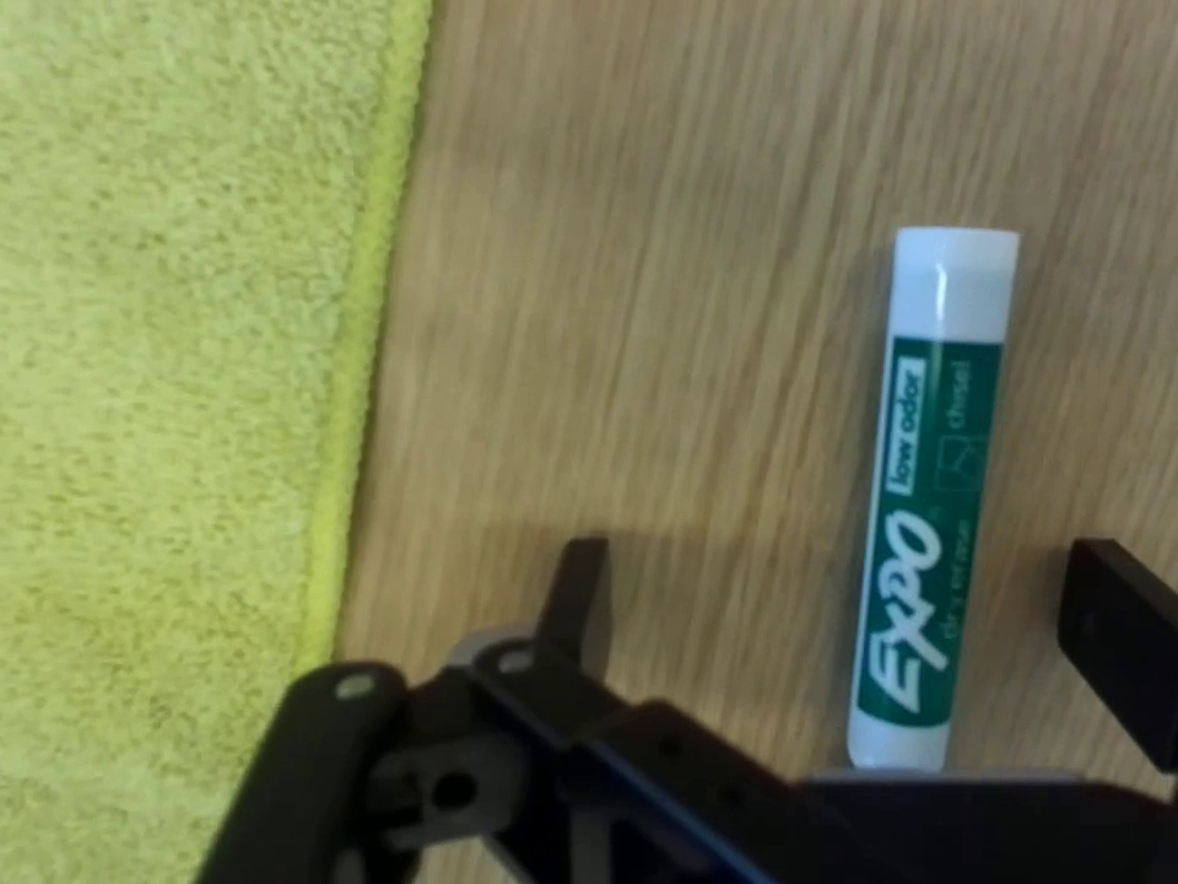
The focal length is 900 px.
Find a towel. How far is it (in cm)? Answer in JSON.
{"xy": [129, 370], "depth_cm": 14.7}
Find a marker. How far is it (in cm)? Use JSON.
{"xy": [936, 491], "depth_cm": 14.1}
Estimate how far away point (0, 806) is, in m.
0.161
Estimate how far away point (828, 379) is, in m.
0.156
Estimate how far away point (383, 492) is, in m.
0.156
